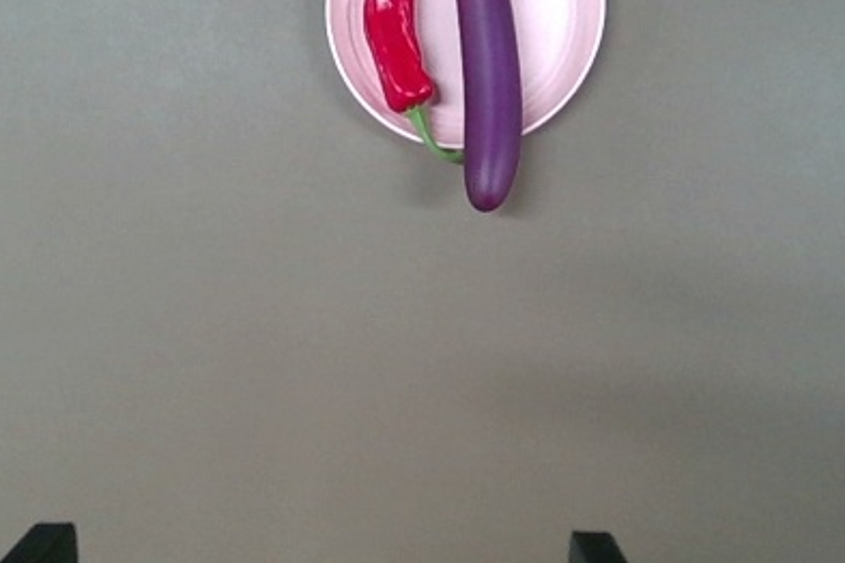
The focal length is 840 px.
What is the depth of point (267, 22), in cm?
63.1
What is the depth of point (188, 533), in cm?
69.9
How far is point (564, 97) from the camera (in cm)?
60.2
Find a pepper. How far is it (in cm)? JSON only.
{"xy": [392, 18], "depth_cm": 58.8}
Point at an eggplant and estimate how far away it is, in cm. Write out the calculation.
Pixel: (491, 67)
Endpoints: (460, 26), (512, 22)
Size in the image = sqrt((512 - 460)^2 + (26 - 22)^2) = 52 px
True size ≈ 3.5 cm
Distance from the camera = focal length * true size / size in the image = 840 * 3.5 / 52 = 56.5 cm
